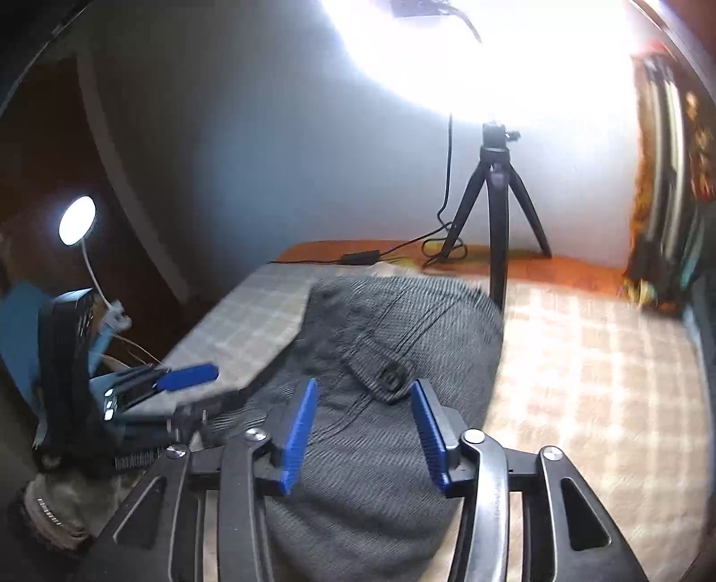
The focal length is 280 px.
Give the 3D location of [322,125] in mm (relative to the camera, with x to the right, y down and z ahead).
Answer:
(-56, -285, 359)

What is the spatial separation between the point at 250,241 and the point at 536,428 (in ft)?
2.44

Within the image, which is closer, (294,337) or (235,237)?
(294,337)

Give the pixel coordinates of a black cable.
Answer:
(385, 251)

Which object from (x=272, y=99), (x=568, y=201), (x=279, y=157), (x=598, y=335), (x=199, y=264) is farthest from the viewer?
(x=199, y=264)

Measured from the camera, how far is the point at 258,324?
361mm

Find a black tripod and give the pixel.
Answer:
(497, 197)

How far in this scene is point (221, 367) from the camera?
311 mm

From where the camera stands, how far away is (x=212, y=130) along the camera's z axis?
487mm

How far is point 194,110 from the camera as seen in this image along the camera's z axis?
0.47 metres

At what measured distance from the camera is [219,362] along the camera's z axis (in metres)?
0.32

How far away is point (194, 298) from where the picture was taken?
1.45 m

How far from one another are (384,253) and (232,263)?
0.66 meters

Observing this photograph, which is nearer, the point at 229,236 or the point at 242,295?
the point at 242,295

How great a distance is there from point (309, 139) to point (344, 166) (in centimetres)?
7.9

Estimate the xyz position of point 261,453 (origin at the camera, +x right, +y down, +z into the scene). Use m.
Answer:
(-0.029, 0.043, 0.072)

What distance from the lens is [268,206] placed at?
56.6 centimetres

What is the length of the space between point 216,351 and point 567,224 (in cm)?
48.8

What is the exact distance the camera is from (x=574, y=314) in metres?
0.21
